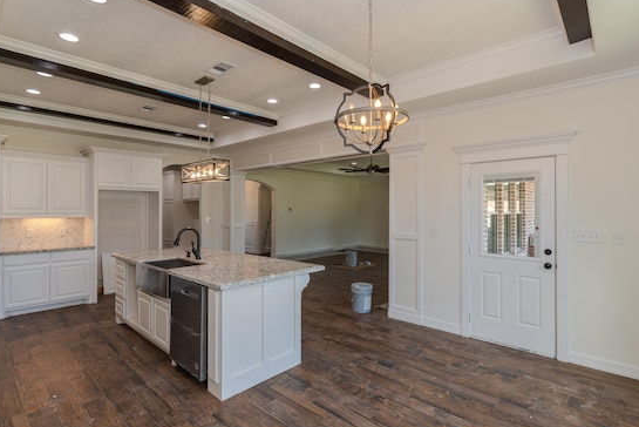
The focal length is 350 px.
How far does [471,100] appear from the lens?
3845 millimetres

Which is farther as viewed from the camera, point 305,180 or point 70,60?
point 305,180

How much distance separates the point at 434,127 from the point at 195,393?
379 cm

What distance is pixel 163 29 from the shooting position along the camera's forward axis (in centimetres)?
293

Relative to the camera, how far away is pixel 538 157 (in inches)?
140

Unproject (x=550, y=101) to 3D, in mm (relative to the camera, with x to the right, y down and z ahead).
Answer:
(2322, -1127, 3461)

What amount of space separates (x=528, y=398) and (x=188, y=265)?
3416 millimetres

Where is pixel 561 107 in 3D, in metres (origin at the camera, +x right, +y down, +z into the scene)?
(2.39, -1.05, 3.41)

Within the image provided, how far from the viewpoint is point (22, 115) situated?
4924 millimetres

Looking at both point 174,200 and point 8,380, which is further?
point 174,200

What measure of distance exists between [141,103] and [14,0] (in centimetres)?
234

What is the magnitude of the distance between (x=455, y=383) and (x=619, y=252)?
192 centimetres

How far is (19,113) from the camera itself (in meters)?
4.88

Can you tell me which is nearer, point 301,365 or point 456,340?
point 301,365

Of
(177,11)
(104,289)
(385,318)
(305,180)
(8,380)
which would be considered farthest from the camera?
(305,180)

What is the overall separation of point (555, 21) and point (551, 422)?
9.85 ft

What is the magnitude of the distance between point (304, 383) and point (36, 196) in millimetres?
4957

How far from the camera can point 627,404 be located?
2709 mm

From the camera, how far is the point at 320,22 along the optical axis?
2769mm

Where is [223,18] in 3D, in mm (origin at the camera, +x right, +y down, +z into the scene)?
(-676, -1376, 2442)

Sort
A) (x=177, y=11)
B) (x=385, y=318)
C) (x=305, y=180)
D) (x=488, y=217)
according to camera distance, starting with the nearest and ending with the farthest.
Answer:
(x=177, y=11), (x=488, y=217), (x=385, y=318), (x=305, y=180)

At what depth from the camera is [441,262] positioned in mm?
4303

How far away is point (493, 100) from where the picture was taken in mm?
3783
